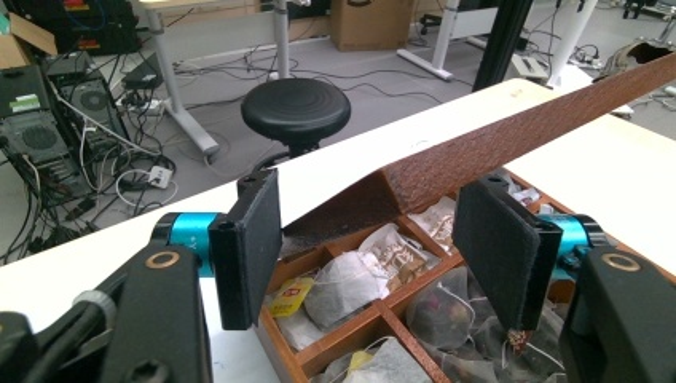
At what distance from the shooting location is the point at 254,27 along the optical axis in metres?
1.681

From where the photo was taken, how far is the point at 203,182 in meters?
1.395

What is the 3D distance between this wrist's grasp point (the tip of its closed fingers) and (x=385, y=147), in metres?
0.359

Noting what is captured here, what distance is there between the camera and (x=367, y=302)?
21.7 cm

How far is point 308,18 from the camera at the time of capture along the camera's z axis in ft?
8.357

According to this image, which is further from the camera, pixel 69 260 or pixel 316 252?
pixel 69 260

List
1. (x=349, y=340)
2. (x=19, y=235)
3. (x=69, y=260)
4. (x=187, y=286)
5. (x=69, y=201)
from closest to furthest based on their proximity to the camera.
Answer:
(x=187, y=286), (x=349, y=340), (x=69, y=260), (x=19, y=235), (x=69, y=201)

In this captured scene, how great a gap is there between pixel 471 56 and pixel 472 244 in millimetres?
2833

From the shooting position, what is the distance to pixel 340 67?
7.519ft

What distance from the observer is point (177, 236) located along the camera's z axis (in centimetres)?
8.0

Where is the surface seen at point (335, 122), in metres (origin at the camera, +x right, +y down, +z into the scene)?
(-0.007, -0.189, 0.946)

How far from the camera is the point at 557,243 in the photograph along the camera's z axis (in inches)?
2.78

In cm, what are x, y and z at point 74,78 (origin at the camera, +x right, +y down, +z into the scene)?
(-97.1, -41.4, 126.1)

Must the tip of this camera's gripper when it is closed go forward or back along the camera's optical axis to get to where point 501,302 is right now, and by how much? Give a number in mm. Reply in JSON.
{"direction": "back", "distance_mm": 27}

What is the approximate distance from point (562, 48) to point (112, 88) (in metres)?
2.479

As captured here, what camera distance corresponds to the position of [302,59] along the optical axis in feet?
7.697

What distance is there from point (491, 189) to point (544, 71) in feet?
7.843

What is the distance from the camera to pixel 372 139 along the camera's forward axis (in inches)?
18.70

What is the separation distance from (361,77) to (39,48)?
1753 mm

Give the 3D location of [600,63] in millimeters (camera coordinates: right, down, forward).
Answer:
(1881, -923, 2465)

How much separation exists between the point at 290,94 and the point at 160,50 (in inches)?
30.85

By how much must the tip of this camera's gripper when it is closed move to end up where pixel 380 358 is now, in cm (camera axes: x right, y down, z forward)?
(1.3, 9.0, 8.0)

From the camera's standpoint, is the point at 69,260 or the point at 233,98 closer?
the point at 69,260

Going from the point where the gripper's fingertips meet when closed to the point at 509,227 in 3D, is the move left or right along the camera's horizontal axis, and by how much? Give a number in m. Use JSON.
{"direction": "right", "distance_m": 0.030}

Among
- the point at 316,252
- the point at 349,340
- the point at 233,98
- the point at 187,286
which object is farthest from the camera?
the point at 233,98

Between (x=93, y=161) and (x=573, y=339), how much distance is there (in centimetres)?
165.0

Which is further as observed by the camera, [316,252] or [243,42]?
[243,42]
